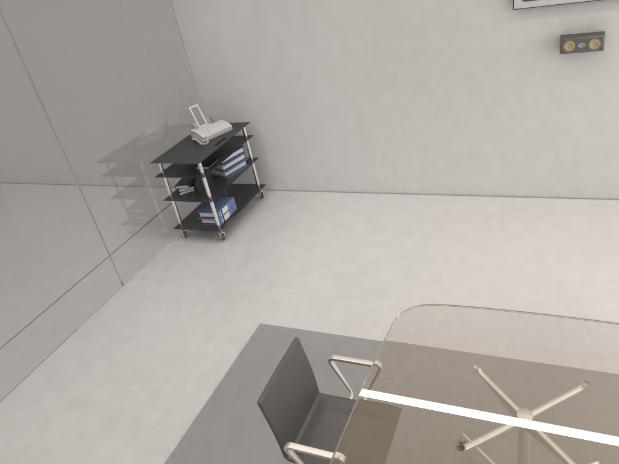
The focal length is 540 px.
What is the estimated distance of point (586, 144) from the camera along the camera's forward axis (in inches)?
177

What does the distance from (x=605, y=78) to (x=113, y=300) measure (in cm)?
443

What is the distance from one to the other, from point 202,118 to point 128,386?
10.2 feet

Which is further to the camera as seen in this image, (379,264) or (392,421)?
(379,264)

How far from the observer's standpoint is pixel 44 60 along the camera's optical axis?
401 cm

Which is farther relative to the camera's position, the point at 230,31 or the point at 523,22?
the point at 230,31

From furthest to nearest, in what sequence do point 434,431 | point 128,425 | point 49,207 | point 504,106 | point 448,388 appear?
point 504,106 > point 49,207 > point 128,425 > point 448,388 > point 434,431

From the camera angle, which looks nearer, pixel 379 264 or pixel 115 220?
pixel 379 264

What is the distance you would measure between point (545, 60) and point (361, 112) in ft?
5.35

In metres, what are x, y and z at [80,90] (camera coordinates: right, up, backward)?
(-1.85, 1.14, -4.32)

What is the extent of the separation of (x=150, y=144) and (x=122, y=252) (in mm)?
1071

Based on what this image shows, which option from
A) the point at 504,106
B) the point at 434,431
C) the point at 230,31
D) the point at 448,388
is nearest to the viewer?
the point at 434,431

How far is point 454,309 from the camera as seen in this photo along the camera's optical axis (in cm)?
273

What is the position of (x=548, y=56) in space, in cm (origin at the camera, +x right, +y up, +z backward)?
(189, 139, -423)

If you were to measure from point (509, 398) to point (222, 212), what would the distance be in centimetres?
356

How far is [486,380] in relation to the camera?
231 cm

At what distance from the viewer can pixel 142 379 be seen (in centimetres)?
377

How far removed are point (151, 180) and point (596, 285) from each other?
12.7 ft

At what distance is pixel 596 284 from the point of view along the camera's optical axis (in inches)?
148

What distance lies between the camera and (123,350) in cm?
408

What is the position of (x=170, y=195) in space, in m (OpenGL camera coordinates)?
(-1.35, 0.36, -5.21)

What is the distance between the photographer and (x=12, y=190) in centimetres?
383

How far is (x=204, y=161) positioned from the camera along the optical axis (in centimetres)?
510
